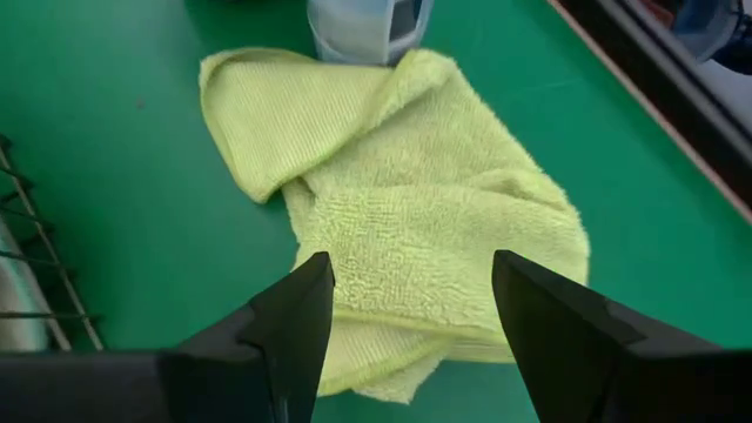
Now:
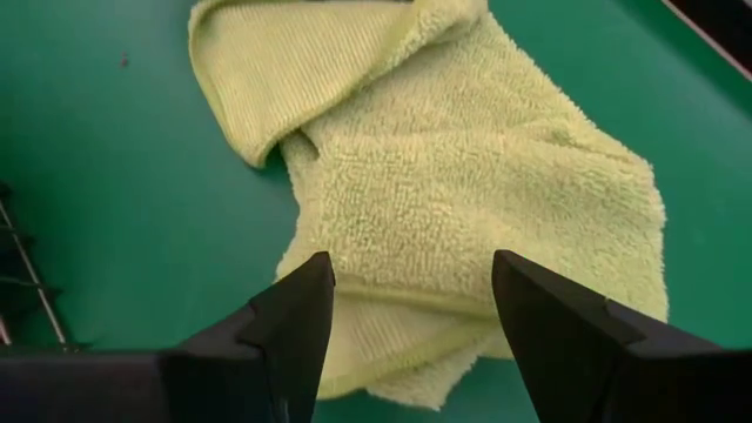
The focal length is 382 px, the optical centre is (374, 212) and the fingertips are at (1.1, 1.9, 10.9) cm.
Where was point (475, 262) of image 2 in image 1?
[437, 294]
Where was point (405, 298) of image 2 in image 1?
[383, 321]
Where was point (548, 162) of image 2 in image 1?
[497, 211]
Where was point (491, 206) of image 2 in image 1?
[452, 247]
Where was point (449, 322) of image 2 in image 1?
[417, 338]
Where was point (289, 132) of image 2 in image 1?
[289, 179]
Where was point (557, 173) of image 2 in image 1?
[504, 220]
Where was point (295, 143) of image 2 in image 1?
[293, 190]
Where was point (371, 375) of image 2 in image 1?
[356, 379]
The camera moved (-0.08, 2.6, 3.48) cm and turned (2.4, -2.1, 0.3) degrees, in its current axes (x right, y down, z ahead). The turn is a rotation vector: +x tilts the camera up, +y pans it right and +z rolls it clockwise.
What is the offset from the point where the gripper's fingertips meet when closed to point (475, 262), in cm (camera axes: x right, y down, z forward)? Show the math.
In image 1: (437, 294)
Lens distortion: small
With the camera's turn undone = (437, 294) rotated by (-2.4, 2.1, -0.3) degrees = (453, 311)
Parallax in y = 311 - 262 = 49 px
Pixels from centre = 311 - 212 = 99 px
Depth = (focal length * move down - pixels from centre * move ahead) / parallax = (382 * 2.6 - 99 * 3.48) / 49 = (993.2 - 344.52) / 49 = 648.68 / 49 = 13.2 cm
Right of the camera = (x - centre x) * depth / focal length = (475 - 374) * 13.2 / 382 = 3.5 cm
Down from the camera = (y - centre y) * depth / focal length = (262 - 212) * 13.2 / 382 = 1.7 cm
Offset = (right, down, depth) - fingertips = (3.5, 1.7, 13.2) - (1.1, 1.9, 10.9) = (2.4, -0.2, 2.3) cm
Would the fingertips close on that exact spot? no
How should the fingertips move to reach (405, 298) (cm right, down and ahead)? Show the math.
In image 1: (383, 321)
Lens distortion: small
With the camera's turn undone = (383, 321) rotated by (-2.4, 2.1, -0.3) degrees = (398, 339)
Parallax in y = 339 - 298 = 41 px
Pixels from centre = 339 - 212 = 127 px
Depth = (focal length * move down - pixels from centre * move ahead) / parallax = (382 * 2.6 - 127 * 3.48) / 41 = (993.2 - 441.96) / 41 = 551.24 / 41 = 13.4 cm
Right of the camera = (x - centre x) * depth / focal length = (405 - 374) * 13.4 / 382 = 1.1 cm
Down from the camera = (y - centre y) * depth / focal length = (298 - 212) * 13.4 / 382 = 3.0 cm
Offset = (right, down, depth) - fingertips = (1.1, 3.0, 13.4) - (1.1, 1.9, 10.9) = (0.0, 1.1, 2.5) cm
Would the fingertips close on that exact spot? no
